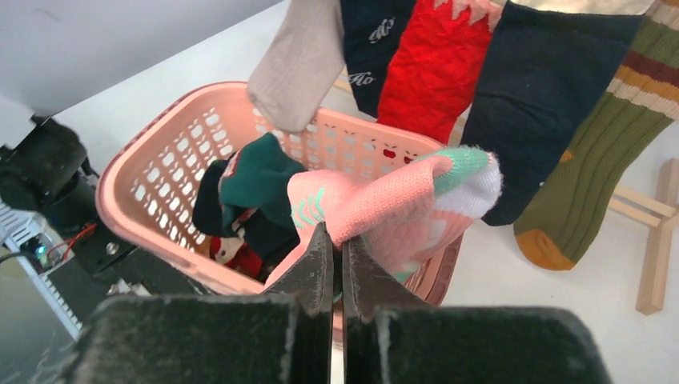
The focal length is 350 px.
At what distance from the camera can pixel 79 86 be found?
0.66 metres

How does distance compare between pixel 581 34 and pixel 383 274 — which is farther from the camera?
pixel 581 34

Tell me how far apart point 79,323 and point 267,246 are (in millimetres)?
234

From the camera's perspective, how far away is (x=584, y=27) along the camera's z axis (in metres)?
0.20

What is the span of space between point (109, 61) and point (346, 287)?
805mm

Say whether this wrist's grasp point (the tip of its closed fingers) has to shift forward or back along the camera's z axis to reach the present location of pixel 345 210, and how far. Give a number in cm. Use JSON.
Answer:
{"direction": "back", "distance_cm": 3.4}

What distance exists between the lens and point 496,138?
0.27 m

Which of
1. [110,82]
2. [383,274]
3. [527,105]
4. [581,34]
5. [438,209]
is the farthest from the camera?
[110,82]

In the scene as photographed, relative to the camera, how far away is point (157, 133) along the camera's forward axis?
0.32m

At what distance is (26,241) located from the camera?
444 mm

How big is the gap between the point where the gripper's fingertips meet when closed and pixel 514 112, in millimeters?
180

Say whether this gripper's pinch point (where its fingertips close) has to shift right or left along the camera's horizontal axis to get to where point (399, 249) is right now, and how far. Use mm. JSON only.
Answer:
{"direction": "right", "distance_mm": 25}

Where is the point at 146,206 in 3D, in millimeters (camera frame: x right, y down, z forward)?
(-186, 14, 326)

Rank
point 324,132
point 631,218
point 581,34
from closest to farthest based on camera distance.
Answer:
point 581,34 < point 324,132 < point 631,218

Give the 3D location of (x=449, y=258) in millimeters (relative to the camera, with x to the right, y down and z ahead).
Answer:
(76, 47, 244)

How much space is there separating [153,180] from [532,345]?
14.21 inches

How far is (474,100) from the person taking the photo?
273 mm

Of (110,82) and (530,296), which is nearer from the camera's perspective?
(530,296)

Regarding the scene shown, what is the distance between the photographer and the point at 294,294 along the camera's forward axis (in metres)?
0.08

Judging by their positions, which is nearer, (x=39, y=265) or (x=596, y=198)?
(x=596, y=198)

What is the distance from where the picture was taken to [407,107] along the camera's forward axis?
317 millimetres

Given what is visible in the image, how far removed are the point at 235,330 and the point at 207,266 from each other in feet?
0.79

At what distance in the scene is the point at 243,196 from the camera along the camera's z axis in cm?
29.6

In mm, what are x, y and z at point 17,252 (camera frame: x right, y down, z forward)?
(-413, 77, 434)

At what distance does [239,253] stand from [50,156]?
0.731 ft

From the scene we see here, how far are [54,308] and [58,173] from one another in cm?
15.8

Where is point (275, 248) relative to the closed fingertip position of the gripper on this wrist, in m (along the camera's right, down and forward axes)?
(-0.068, 0.042, 0.214)
